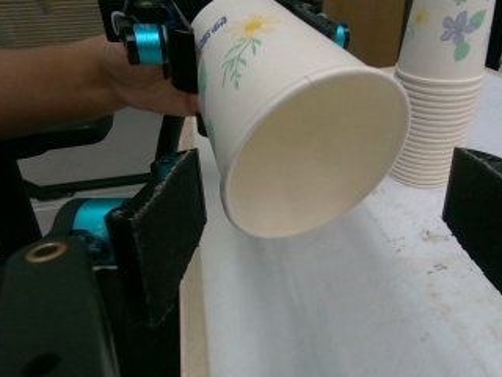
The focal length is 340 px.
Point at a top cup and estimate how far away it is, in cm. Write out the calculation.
Location: (446, 33)
Edge pixels: (403, 40), (488, 40)
Size in the image = 488 - 403 = 85 px
Physical size ≈ 6.1 cm
Distance from the camera = focal length * physical size / size in the image = 340 * 6.1 / 85 = 24.4 cm
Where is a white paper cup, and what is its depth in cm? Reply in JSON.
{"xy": [264, 60], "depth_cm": 10.0}
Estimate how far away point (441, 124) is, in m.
0.284
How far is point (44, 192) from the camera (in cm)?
136.8
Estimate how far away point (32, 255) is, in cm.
6.5
